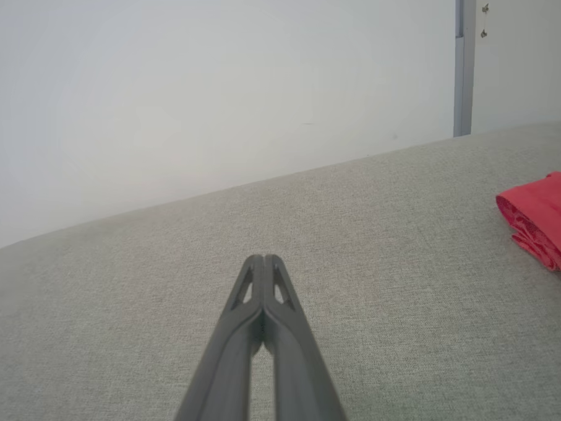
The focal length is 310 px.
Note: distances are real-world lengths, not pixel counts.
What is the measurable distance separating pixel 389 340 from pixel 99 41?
552 mm

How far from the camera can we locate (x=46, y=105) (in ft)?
1.602

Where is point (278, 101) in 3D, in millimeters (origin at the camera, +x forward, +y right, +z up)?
(541, -3, 193)

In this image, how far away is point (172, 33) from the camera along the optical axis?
1.528 ft

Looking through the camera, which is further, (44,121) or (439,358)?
(44,121)

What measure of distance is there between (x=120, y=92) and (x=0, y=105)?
209mm

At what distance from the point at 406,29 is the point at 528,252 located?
16.70 inches

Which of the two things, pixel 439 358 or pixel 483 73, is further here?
pixel 483 73

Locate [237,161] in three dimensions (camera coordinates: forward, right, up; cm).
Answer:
(58.6, -8.3, 9.4)

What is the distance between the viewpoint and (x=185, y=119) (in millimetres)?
535

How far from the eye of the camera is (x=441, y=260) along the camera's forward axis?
0.232 metres

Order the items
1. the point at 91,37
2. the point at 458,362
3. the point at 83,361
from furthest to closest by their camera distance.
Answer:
the point at 91,37
the point at 83,361
the point at 458,362

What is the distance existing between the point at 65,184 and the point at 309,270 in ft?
1.806

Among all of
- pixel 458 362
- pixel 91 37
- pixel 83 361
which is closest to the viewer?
pixel 458 362

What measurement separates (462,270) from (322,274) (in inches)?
3.86

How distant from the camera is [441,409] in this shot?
0.158m

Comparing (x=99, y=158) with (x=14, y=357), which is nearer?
(x=14, y=357)

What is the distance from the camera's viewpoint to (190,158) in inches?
22.48

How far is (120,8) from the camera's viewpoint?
429 mm

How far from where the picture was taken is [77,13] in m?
0.423

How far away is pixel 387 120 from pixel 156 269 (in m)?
0.476

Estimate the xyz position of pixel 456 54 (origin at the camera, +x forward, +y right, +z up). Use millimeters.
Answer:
(522, 295, 261)

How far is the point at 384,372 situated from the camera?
0.180 meters
